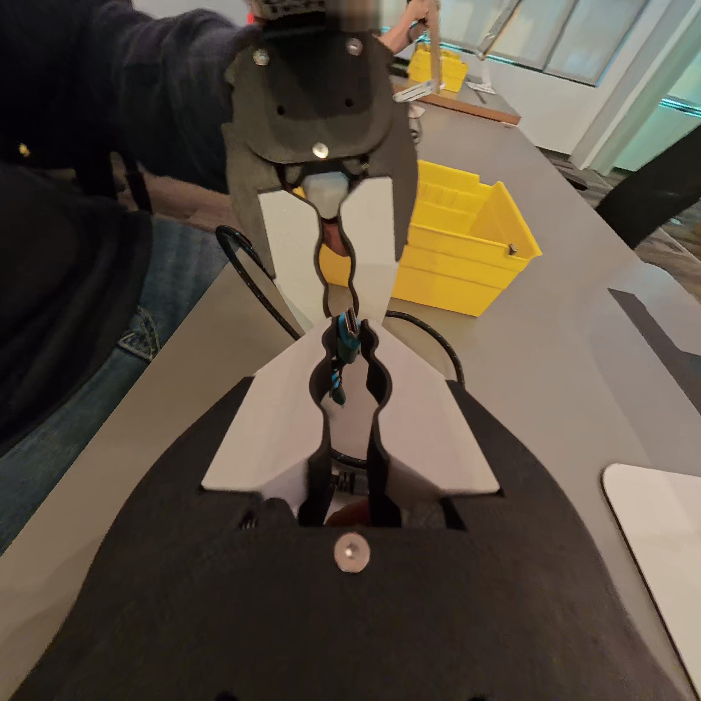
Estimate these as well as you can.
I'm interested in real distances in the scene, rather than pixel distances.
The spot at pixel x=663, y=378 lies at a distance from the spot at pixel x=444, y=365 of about 11.5 in.
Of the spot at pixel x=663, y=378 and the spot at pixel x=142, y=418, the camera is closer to the spot at pixel x=142, y=418.
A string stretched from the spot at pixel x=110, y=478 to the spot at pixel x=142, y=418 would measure 1.7 in.
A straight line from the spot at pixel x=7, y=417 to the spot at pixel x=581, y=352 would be 21.9 in long.
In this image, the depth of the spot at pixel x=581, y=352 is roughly 14.6 in.
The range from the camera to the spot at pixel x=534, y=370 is 13.2 in.
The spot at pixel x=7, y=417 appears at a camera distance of 8.1 in.
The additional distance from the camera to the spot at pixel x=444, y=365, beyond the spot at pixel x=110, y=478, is 4.7 in.
